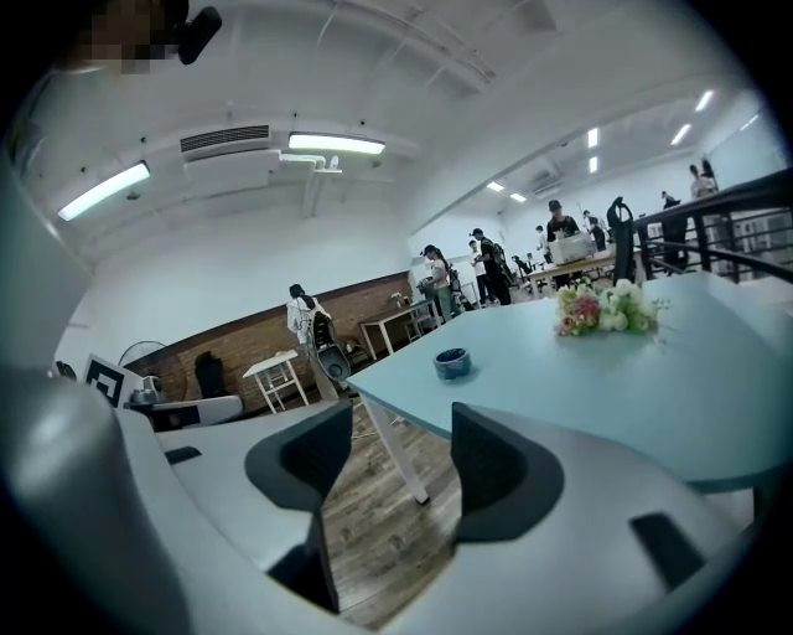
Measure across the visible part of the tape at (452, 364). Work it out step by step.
Actual span: about 8.6 cm
Edge pixels: (435, 369), (471, 358)
Span in the image = sqrt((471 - 435)^2 + (369 - 358)^2) = 38 px
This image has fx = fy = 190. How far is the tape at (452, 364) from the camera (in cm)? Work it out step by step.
Distance from the camera = focal length * actual span / span in the image = 190 * 8.6 / 38 = 43.0 cm
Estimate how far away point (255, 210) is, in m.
2.40
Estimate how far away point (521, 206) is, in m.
4.89
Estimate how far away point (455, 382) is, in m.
0.40
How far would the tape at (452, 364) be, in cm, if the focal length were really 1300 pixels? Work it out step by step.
Distance from the camera = focal length * actual span / span in the image = 1300 * 8.6 / 38 = 294.2 cm
